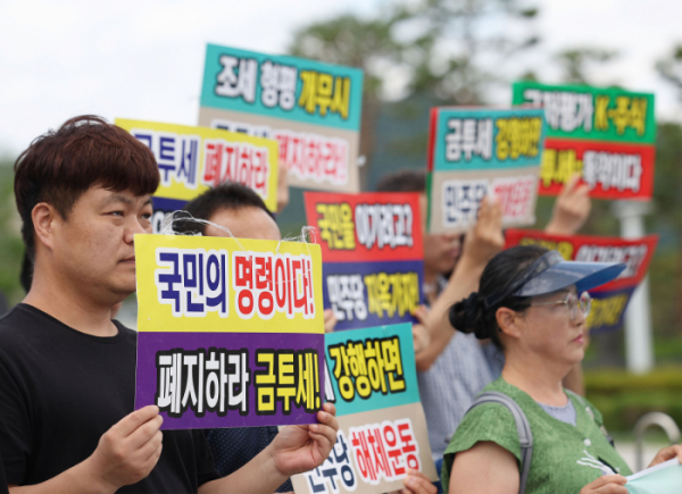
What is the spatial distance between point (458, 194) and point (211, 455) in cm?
203

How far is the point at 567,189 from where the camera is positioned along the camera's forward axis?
446 cm

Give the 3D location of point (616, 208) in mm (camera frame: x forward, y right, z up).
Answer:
(24109, 8760, 1228)

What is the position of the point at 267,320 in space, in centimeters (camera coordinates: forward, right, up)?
(193, -19, -19)

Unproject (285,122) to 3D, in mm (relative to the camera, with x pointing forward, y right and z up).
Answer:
(3803, -276, 627)

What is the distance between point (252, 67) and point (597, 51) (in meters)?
21.7

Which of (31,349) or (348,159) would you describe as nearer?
(31,349)

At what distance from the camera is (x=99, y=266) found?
1873 millimetres

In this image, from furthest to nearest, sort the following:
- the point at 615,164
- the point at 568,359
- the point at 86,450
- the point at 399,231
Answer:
the point at 615,164 → the point at 399,231 → the point at 568,359 → the point at 86,450

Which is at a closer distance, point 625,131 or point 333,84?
point 333,84

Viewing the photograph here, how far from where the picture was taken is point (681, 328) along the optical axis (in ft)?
95.0

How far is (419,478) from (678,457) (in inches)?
33.5

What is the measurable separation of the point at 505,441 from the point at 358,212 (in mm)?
1256

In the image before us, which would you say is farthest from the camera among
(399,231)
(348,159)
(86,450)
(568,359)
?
(348,159)

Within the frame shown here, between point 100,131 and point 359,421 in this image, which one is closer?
point 100,131

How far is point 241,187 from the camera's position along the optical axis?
8.63ft

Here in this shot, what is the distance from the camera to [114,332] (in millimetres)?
2037

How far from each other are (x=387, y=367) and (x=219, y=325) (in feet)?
3.49

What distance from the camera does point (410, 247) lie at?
3.29 m

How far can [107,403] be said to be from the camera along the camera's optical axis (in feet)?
6.02

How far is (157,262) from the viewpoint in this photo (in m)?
1.81

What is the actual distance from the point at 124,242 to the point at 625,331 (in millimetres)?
30503

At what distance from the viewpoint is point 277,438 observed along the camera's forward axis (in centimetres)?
203
